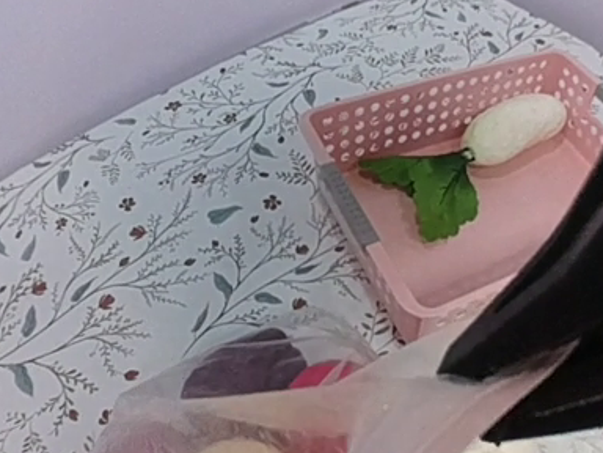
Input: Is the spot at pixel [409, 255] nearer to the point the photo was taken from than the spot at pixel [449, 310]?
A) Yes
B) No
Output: B)
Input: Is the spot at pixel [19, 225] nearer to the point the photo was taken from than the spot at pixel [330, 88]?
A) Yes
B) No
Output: A)
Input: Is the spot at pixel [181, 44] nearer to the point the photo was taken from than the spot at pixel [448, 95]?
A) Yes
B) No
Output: B)
